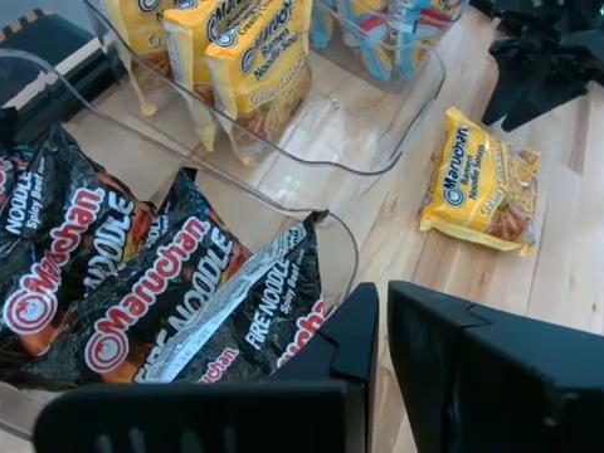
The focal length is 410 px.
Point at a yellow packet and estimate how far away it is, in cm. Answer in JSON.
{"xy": [483, 186], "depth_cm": 41.4}
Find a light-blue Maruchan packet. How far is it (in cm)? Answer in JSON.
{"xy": [366, 35], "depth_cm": 44.6}
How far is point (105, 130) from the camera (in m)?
0.350
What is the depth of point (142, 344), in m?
0.229
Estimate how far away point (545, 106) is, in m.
0.404
